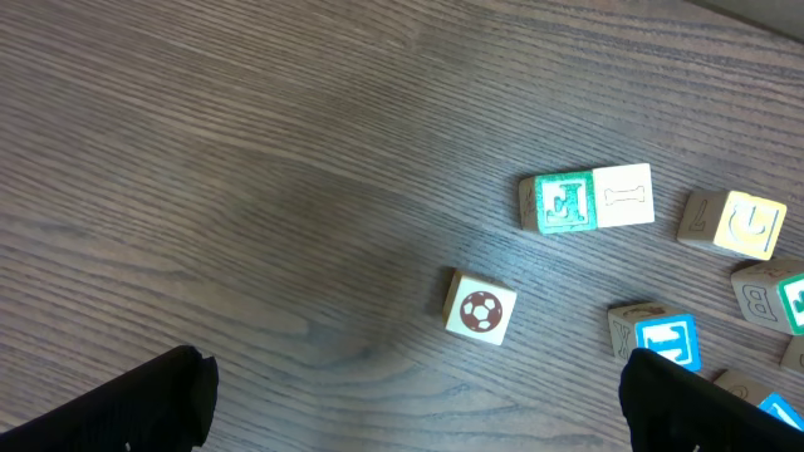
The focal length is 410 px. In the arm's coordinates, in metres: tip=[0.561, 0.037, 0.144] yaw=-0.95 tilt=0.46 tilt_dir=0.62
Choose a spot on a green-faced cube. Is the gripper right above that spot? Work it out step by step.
Green-faced cube: pixel (769, 284)
Going straight down, the gripper lands at: (401, 284)
Offset right in the picture ≈ 0.194 m
Offset up in the picture ≈ 0.006 m
Picture right, in the arm's axes = (cos(yaw), sin(yaw)) = (cos(-0.95), sin(-0.95)) = (0.582, -0.813)
Picture up, in the arm's axes = (-sin(yaw), cos(yaw)) = (0.813, 0.582)
Move = offset right · picture right + offset up · picture up = 0.194 · (0.582, -0.813) + 0.006 · (0.813, 0.582) = (0.118, -0.154) m
Goal = tip + move = (0.561, 0.037) + (0.118, -0.154) = (0.679, -0.117) m
Distance to move = √(0.118² + (-0.154)²) = 0.194 m
Lined up (within 0.02 m)? 0.194 ≥ 0.02, so no
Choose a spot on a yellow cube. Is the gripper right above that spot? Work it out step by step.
Yellow cube: pixel (733, 220)
Going straight down, the gripper lands at: (401, 284)
Offset right in the picture ≈ 0.171 m
Offset up in the picture ≈ 0.039 m
Picture right, in the arm's axes = (cos(yaw), sin(yaw)) = (cos(-0.95), sin(-0.95)) = (0.582, -0.813)
Picture up, in the arm's axes = (-sin(yaw), cos(yaw)) = (0.813, 0.582)
Move = offset right · picture right + offset up · picture up = 0.171 · (0.582, -0.813) + 0.039 · (0.813, 0.582) = (0.131, -0.116) m
Goal = tip + move = (0.561, 0.037) + (0.131, -0.116) = (0.692, -0.079) m
Distance to move = √(0.131² + (-0.116)²) = 0.175 m
Lined up (within 0.02 m)? 0.175 ≥ 0.02, so no
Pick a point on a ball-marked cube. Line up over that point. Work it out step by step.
Ball-marked cube: pixel (479, 306)
Going straight down, the gripper lands at: (401, 284)
Offset right in the picture ≈ 0.041 m
Offset up in the picture ≈ -0.007 m
Picture right, in the arm's axes = (cos(yaw), sin(yaw)) = (cos(-0.95), sin(-0.95)) = (0.582, -0.813)
Picture up, in the arm's axes = (-sin(yaw), cos(yaw)) = (0.813, 0.582)
Move = offset right · picture right + offset up · picture up = 0.041 · (0.582, -0.813) + (-0.007) · (0.813, 0.582) = (0.018, -0.037) m
Goal = tip + move = (0.561, 0.037) + (0.018, -0.037) = (0.579, 0.000) m
Distance to move = √(0.018² + (-0.037)²) = 0.041 m
Already lined up (within 0.02 m)? 0.041 ≥ 0.02, so no
